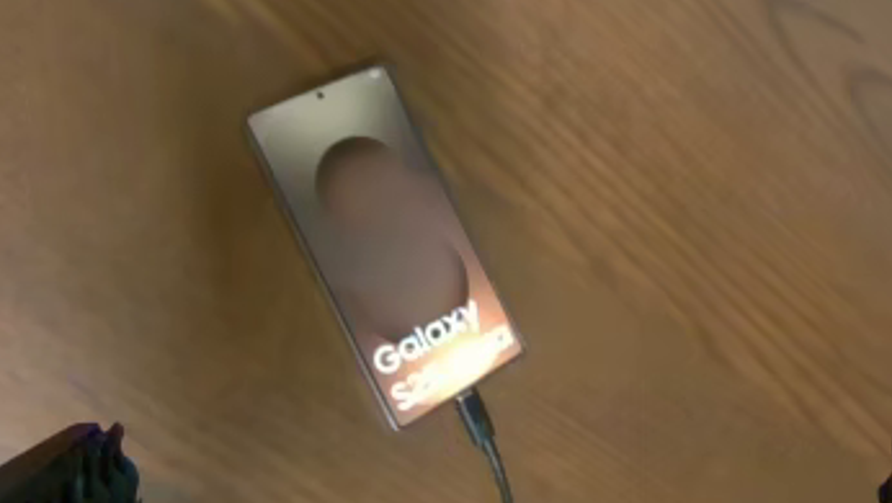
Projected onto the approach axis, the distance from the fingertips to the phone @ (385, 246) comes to 27.2 cm.
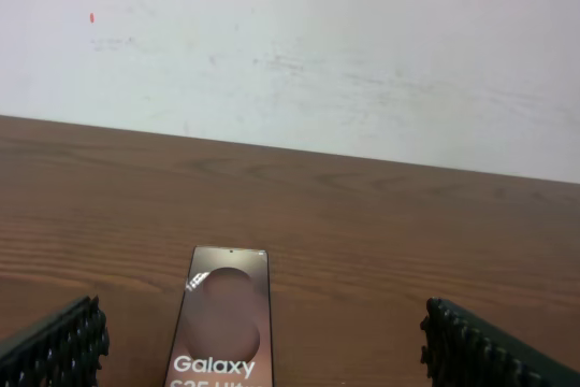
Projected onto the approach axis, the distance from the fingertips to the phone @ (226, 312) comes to 15.6 cm.
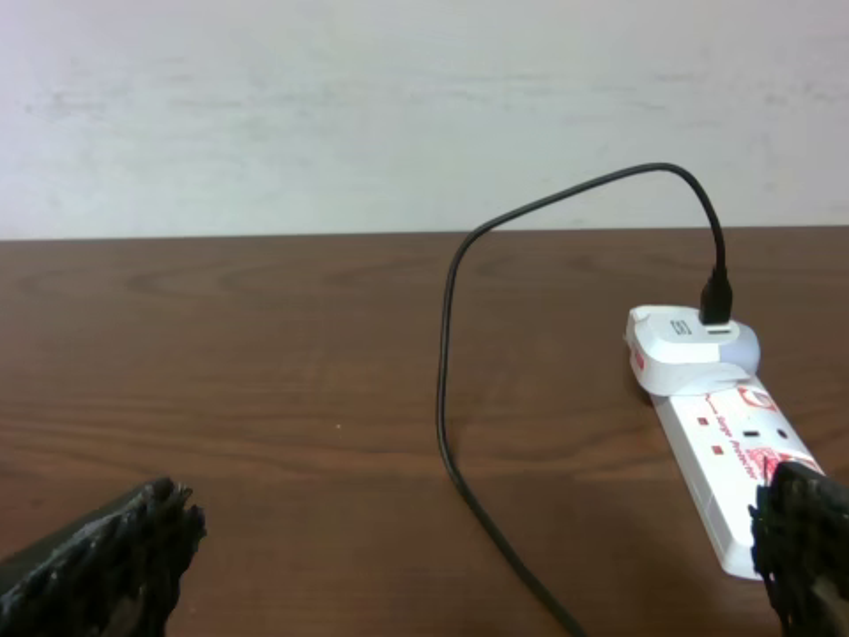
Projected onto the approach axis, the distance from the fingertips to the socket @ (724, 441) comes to 17.3 cm.
